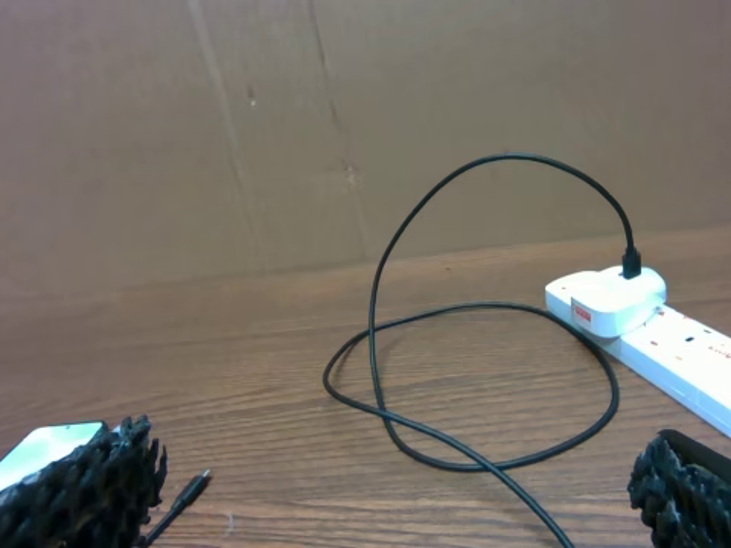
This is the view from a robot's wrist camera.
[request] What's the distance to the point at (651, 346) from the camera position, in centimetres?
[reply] 34.1cm
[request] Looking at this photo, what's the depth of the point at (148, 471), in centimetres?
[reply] 9.5cm
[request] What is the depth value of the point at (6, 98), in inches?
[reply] 27.0in
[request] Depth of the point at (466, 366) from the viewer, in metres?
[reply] 0.413m
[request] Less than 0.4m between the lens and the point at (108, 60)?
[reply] No
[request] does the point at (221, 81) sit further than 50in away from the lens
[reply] No
